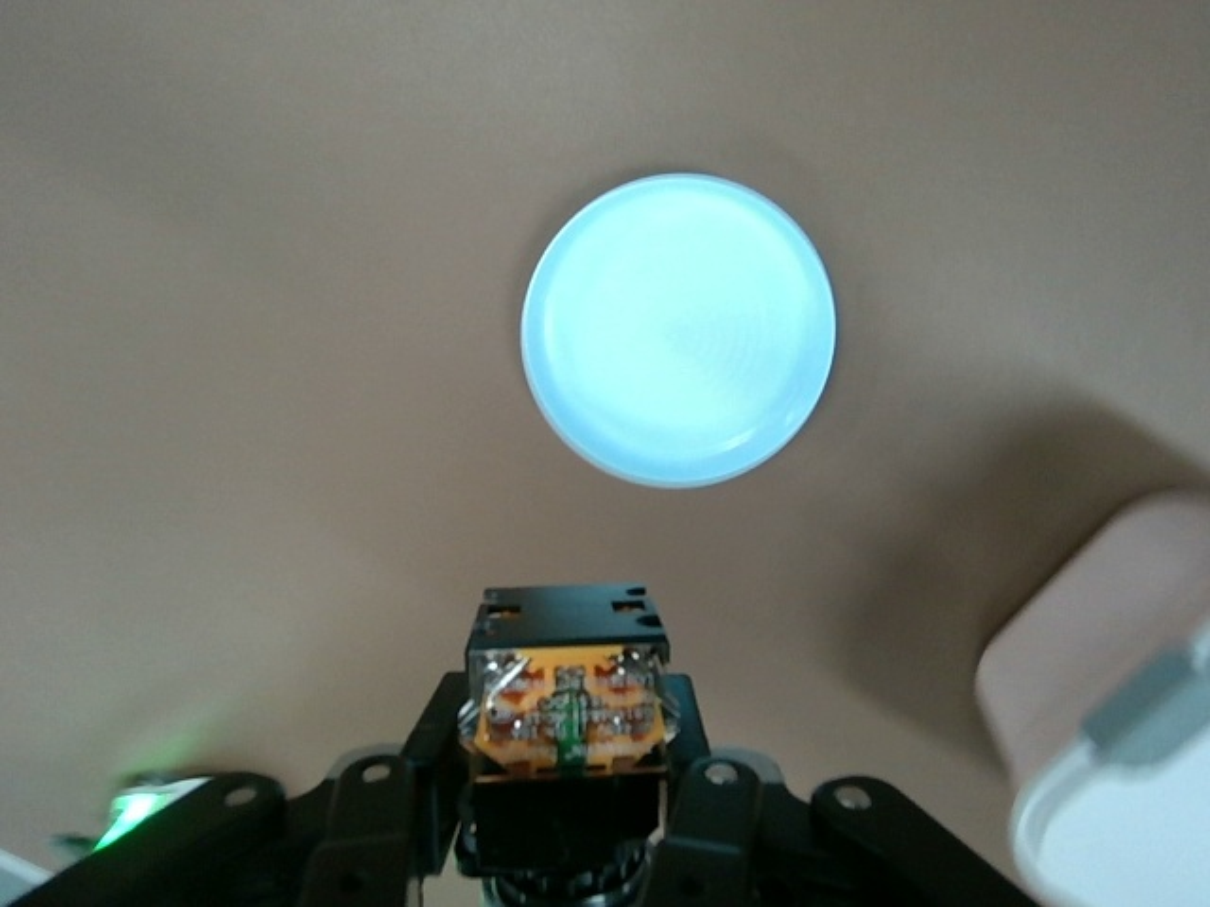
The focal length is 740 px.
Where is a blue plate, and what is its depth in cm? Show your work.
Location: (677, 333)
Edge pixels: (628, 480), (728, 181)
Apparent size = sqrt((728 - 628)**2 + (480 - 181)**2) = 315 px
Real size ~ 18.8 cm
Depth = focal length * real size / apparent size = 740 * 18.8 / 315 = 44.2 cm
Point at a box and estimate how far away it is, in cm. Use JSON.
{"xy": [1114, 737], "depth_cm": 35.2}
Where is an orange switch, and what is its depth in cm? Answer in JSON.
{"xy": [568, 696], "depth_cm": 12.6}
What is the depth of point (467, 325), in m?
0.464
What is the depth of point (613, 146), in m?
0.418
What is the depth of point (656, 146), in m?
0.416
